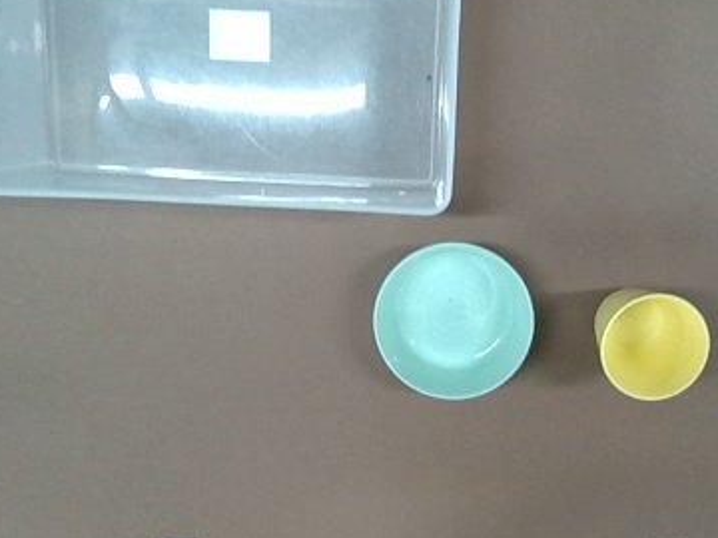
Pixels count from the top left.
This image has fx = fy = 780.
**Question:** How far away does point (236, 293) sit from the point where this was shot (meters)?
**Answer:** 0.633 meters

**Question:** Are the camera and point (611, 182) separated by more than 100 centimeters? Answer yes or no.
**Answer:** No

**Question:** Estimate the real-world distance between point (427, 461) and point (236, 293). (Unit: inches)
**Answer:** 8.1 inches

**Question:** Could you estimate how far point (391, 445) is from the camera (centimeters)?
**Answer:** 63.7 centimeters

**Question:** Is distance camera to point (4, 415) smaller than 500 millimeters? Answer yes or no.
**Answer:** No

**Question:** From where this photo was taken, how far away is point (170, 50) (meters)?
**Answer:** 0.610 meters

